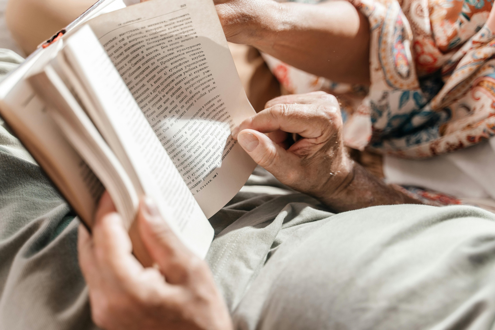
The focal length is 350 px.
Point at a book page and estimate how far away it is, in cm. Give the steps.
Position in the image: (135, 141)
Endpoints: (72, 36), (205, 254)
Apparent span = sqrt((205 - 72)^2 + (254 - 36)^2) = 255 px
True span ≈ 19.0 cm
Depth = focal length * true span / apparent span = 350 * 19.0 / 255 = 26.1 cm
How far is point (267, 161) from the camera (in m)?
0.366
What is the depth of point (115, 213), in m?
0.241
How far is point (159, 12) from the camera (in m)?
0.313
